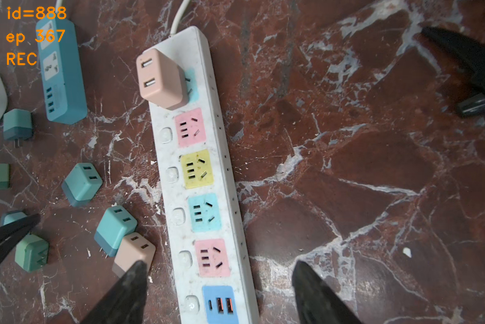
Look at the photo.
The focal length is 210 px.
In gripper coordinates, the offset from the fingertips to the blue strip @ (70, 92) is 22 cm to the left, 2 cm up and 26 cm forward.
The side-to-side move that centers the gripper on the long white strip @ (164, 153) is 6 cm to the left.
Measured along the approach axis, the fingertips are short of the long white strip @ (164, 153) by 15 cm.
